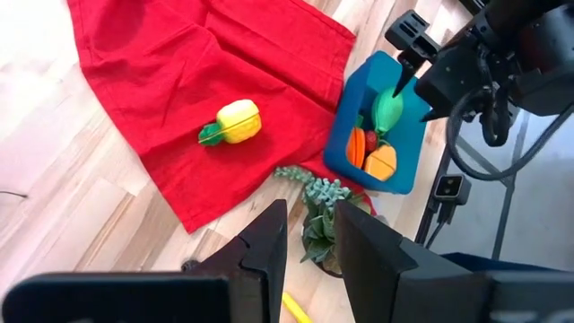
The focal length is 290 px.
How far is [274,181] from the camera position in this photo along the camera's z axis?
0.402 metres

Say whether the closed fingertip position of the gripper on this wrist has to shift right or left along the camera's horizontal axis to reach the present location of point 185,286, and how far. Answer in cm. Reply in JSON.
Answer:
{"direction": "left", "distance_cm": 2.3}

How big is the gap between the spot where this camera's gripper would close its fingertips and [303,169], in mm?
308

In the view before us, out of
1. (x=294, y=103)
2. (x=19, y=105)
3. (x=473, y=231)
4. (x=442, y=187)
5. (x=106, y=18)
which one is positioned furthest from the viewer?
(x=473, y=231)

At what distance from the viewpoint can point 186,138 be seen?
0.356 m

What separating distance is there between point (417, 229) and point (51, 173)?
520mm

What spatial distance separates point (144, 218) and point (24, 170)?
12.4cm

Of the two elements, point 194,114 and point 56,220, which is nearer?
point 56,220

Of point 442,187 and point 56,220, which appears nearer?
point 56,220

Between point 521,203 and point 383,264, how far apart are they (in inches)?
106.53

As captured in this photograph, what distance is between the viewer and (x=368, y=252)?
0.073 meters

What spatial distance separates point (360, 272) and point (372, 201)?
406mm

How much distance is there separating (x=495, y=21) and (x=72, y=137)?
443 mm

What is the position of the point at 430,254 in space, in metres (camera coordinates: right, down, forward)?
(0.032, 0.021, 0.066)

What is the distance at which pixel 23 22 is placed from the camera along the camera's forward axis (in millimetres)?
307

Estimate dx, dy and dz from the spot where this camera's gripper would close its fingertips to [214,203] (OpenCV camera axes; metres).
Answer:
(-0.102, 0.030, 0.253)

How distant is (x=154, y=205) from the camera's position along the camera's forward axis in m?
0.337

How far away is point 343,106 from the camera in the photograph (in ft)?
1.432

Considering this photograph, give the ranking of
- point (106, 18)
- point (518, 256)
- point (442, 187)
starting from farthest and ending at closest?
point (518, 256) → point (442, 187) → point (106, 18)

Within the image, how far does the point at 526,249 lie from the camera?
82.23 inches

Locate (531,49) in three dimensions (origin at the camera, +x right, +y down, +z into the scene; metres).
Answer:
(0.197, -0.093, 0.234)

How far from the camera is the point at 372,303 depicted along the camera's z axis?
0.072 metres

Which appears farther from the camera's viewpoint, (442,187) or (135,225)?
(442,187)

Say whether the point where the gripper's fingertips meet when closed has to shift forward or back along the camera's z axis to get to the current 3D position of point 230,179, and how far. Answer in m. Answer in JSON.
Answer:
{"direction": "forward", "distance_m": 0.264}

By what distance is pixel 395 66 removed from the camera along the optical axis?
43.8 centimetres

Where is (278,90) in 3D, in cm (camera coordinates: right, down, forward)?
(-1.5, -10.5, 41.4)

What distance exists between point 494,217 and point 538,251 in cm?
55.0
